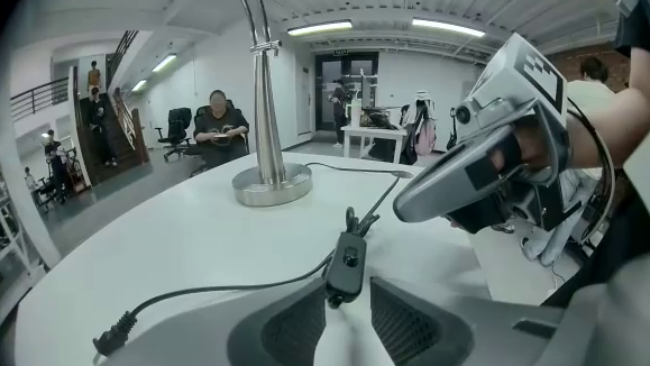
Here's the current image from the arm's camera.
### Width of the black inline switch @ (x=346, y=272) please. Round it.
About 3 centimetres, judging by the image.

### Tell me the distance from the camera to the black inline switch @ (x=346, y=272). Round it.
11 centimetres or so.

